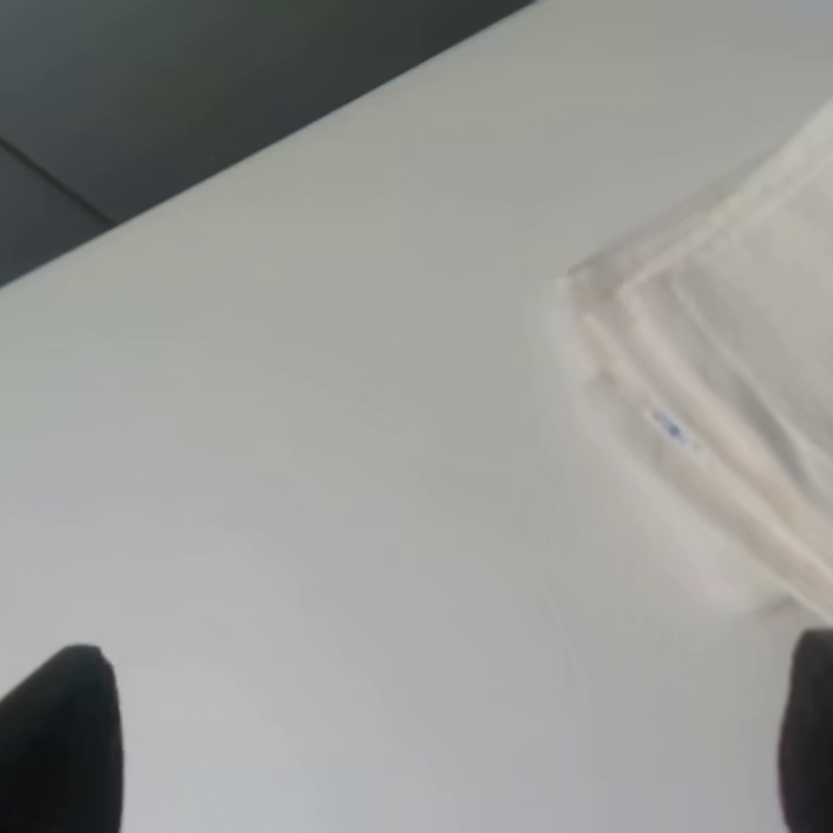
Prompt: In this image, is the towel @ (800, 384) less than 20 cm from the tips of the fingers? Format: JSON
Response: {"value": false}

